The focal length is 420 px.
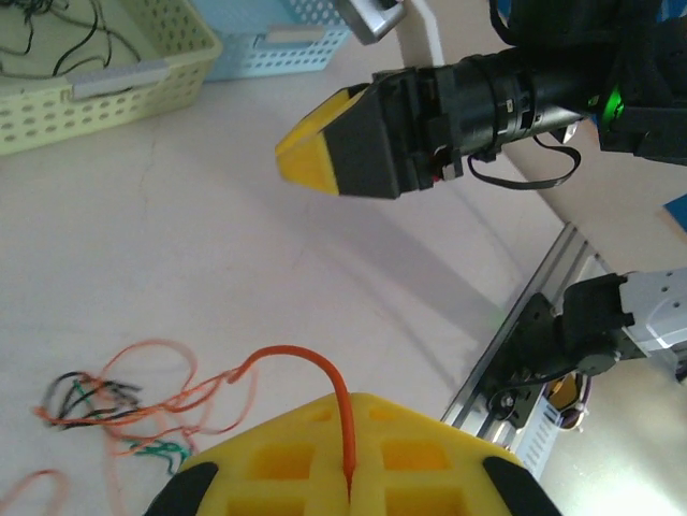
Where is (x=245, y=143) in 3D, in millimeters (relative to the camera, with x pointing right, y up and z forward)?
(-109, 125, 464)

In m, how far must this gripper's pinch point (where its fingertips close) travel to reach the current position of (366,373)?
0.332

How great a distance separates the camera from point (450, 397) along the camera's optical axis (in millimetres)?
451

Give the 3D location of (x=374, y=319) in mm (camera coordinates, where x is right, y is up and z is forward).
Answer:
(32, -66, 447)

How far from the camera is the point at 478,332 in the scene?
20.12 inches

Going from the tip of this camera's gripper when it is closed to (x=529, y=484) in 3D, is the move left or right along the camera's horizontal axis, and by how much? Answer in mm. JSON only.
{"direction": "right", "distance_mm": 24}

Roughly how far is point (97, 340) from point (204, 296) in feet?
0.291

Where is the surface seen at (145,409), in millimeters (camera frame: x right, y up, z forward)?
(-149, -113, 314)

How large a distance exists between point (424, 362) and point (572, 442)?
0.231m

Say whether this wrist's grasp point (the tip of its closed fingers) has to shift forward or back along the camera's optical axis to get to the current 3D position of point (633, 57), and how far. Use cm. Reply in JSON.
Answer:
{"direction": "forward", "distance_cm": 12.5}

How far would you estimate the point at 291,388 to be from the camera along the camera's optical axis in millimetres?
374

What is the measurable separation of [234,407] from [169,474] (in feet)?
0.214

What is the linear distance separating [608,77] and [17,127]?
40.4 centimetres

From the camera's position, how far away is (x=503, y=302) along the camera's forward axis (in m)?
0.556

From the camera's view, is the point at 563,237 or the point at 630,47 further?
the point at 563,237

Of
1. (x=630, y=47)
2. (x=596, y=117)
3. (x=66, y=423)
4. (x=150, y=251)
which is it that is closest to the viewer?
(x=630, y=47)

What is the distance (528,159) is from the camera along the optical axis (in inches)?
28.49

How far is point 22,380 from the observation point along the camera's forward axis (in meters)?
0.287

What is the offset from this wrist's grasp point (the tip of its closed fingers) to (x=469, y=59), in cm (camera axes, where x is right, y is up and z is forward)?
(7.1, 14.9, 15.0)

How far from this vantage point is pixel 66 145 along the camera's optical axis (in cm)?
36.7

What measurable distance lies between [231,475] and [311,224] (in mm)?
406

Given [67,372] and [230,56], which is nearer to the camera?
[67,372]

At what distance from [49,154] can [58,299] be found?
5.20 inches

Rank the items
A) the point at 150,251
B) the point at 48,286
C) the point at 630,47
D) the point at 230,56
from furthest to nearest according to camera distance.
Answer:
the point at 230,56 > the point at 150,251 > the point at 48,286 > the point at 630,47

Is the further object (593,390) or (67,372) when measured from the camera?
(593,390)

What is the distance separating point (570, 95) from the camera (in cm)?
24.3

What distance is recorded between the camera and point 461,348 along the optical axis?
48.7 centimetres
